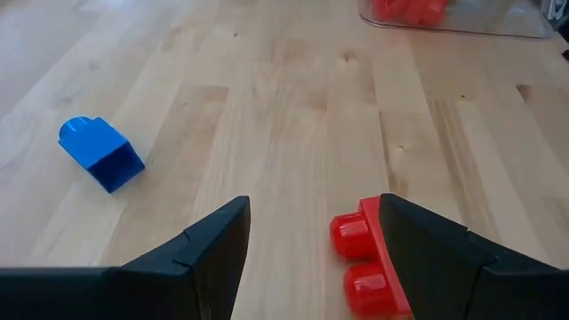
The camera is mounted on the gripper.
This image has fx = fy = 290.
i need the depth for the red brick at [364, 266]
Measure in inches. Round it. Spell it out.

Six inches

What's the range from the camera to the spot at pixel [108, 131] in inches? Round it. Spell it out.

Eight inches

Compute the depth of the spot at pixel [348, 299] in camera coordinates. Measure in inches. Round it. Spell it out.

Six inches

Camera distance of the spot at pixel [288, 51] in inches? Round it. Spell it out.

Twelve inches

